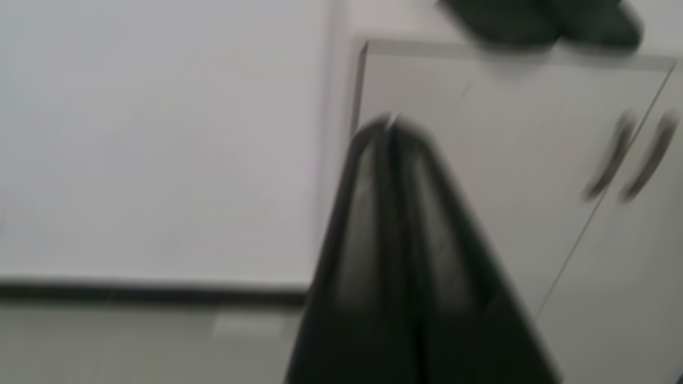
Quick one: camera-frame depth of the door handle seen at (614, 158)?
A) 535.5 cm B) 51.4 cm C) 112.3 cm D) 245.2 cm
B
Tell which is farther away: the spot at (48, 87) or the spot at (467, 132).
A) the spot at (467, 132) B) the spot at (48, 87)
B
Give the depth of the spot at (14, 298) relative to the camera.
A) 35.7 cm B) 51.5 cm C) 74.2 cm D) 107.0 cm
D
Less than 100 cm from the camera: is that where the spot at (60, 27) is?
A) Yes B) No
A
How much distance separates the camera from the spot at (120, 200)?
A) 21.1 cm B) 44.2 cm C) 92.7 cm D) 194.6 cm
C
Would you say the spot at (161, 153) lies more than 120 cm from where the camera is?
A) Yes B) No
B
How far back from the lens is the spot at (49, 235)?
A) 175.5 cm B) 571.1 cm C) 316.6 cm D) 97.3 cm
D
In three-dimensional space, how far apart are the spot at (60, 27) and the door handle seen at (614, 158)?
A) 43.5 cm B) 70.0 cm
B
